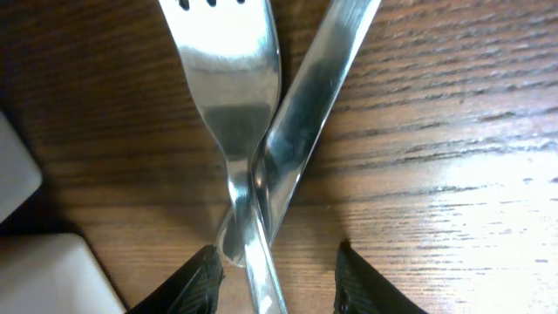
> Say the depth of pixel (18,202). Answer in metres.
0.105
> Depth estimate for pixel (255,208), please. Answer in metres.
0.086
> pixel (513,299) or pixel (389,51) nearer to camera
pixel (389,51)
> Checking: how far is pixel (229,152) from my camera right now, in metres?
0.080
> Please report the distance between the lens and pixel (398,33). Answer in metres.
0.060
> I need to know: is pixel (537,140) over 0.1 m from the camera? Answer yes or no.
no
